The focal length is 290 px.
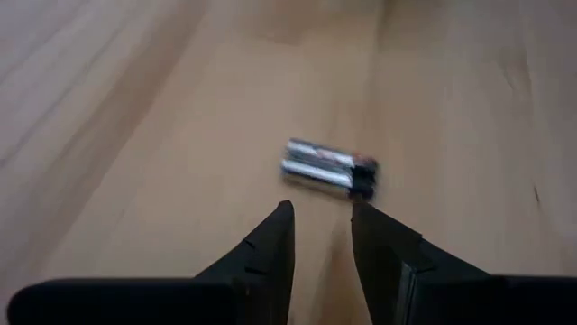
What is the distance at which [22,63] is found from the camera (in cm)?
17.3

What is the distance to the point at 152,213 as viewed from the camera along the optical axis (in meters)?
0.13

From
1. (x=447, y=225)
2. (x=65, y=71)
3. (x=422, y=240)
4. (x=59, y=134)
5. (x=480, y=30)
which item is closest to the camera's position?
(x=422, y=240)

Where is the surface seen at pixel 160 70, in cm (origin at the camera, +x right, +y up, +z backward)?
(-7.7, 5.5, -17.1)

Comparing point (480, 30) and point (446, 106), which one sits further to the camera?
point (480, 30)

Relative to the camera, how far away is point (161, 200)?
132 mm

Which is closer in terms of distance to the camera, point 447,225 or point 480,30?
point 447,225

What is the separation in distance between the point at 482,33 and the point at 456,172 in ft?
0.37

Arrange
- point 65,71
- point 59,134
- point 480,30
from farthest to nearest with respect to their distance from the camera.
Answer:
point 480,30 → point 65,71 → point 59,134

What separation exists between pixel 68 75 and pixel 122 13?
6.0 centimetres

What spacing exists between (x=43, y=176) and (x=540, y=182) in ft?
0.78

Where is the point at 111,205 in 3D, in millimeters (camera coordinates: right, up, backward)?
(-81, -18, -130)

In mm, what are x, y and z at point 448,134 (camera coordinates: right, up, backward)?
(82, 16, -151)

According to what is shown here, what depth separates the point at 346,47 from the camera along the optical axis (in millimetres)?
182

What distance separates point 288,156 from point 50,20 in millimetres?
193

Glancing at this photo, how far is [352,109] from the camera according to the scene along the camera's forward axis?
6.22 inches

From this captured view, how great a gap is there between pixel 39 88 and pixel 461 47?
0.25 meters

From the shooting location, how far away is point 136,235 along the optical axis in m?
0.12

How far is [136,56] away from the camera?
177 mm

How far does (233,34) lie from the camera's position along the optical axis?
0.614ft

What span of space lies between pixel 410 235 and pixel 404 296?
0.67 inches

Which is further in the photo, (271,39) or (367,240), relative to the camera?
(271,39)

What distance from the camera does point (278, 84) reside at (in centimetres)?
16.6
